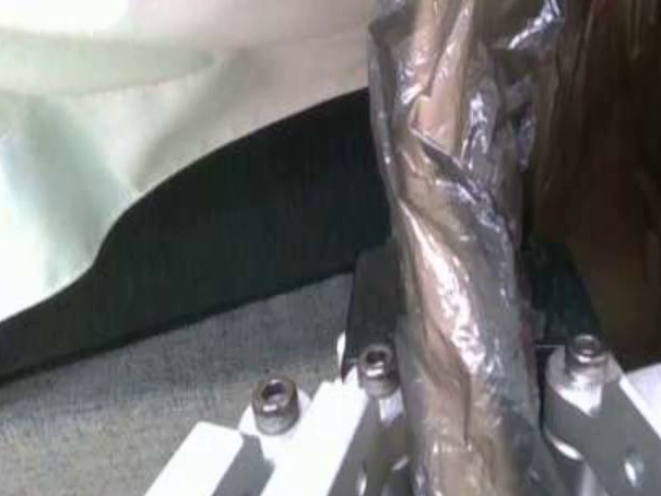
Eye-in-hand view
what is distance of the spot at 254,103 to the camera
approx. 7.1 in

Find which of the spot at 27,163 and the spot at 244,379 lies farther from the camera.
the spot at 244,379

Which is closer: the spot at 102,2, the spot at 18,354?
the spot at 102,2

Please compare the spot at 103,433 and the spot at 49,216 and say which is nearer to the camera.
the spot at 49,216

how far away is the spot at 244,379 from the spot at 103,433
approx. 2.6 in

